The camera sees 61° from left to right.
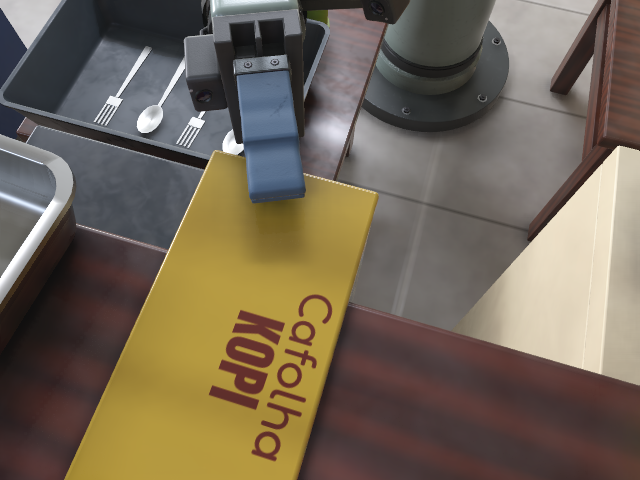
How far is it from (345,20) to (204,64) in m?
0.751

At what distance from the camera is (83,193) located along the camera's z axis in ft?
2.395

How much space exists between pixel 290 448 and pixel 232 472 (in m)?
0.028

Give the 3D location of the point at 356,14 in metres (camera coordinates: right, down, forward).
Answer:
(0.068, -0.421, 1.009)

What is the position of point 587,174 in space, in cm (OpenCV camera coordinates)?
(52.4, -12.8, 106.0)

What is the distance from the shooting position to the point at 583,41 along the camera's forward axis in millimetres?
1369

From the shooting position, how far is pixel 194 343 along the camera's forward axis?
0.876 feet

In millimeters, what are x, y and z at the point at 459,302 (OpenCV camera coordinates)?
(331, 148, 1282)

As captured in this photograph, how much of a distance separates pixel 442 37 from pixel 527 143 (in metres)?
0.388

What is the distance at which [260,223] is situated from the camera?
29.5 cm

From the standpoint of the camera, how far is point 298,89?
1.094 feet

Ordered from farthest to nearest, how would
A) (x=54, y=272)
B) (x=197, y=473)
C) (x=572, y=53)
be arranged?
(x=572, y=53) > (x=54, y=272) > (x=197, y=473)

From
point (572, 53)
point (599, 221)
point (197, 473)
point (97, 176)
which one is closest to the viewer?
point (197, 473)

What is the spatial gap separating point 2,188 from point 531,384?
0.301 metres

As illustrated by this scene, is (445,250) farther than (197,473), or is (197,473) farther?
(445,250)

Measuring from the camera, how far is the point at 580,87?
155.7 centimetres

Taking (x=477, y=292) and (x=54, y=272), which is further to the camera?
(x=477, y=292)

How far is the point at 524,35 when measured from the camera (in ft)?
5.369

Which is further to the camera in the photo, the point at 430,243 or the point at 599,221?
the point at 430,243

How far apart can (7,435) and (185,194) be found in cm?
50.2

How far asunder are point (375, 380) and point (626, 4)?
3.533 feet

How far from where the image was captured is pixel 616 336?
413 millimetres

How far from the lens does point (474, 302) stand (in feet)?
4.209
